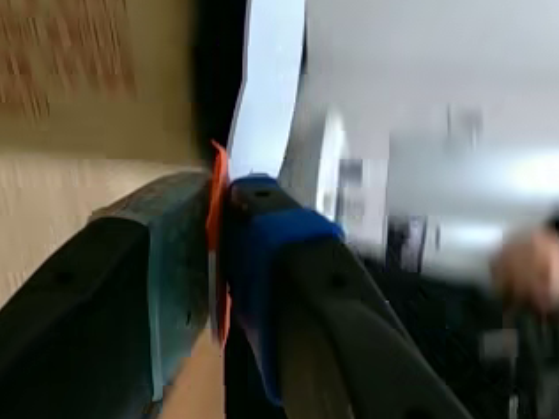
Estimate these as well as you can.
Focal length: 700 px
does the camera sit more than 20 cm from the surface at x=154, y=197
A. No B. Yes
A. No
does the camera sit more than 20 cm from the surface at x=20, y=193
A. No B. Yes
B. Yes
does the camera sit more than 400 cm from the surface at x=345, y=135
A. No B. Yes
A. No
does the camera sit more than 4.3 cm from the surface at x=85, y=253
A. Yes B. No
A. Yes
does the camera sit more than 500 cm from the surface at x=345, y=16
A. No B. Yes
A. No
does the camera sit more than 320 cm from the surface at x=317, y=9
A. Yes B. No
B. No
